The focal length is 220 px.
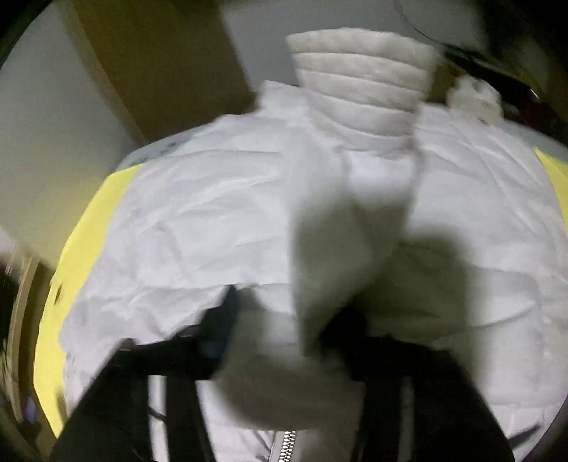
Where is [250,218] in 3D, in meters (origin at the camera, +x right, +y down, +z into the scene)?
(-0.021, -0.013, 0.154)

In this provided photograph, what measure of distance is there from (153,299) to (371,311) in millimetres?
139

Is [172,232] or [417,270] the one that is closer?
[417,270]

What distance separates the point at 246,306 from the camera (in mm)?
113

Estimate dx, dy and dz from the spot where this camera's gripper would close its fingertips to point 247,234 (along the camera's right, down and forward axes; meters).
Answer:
(-0.023, -0.038, 0.017)

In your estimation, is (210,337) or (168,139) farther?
(168,139)

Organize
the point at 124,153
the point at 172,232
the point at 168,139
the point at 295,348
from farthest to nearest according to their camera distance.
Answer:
the point at 124,153 → the point at 168,139 → the point at 172,232 → the point at 295,348

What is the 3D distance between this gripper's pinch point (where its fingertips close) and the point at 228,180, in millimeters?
112

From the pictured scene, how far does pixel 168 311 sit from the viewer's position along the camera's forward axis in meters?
0.12

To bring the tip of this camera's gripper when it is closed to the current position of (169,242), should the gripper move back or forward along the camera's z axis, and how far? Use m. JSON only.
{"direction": "forward", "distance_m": 0.035}

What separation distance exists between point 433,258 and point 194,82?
1308mm

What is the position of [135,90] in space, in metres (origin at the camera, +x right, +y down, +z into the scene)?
(-0.577, -0.581, 0.585)

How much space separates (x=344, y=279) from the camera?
99 mm

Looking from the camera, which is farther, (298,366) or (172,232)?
(172,232)

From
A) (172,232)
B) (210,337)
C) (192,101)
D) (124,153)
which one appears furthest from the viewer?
(192,101)

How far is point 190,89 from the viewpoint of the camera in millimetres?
905

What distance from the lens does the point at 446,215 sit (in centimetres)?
10.6

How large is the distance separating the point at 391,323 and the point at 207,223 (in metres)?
0.14

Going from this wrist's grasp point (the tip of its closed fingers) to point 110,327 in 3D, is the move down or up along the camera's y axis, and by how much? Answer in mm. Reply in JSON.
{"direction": "down", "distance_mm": 38}

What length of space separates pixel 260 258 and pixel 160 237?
10.1 centimetres

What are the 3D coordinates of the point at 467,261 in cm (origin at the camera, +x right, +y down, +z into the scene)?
(10.3, 1.4, 8.7)

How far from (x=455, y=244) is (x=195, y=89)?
1.30 m

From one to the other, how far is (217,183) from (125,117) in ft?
2.50

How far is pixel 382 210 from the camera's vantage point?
0.12 metres

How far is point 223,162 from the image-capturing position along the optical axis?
202 mm

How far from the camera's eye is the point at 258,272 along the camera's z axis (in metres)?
0.13

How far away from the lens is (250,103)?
1.57m
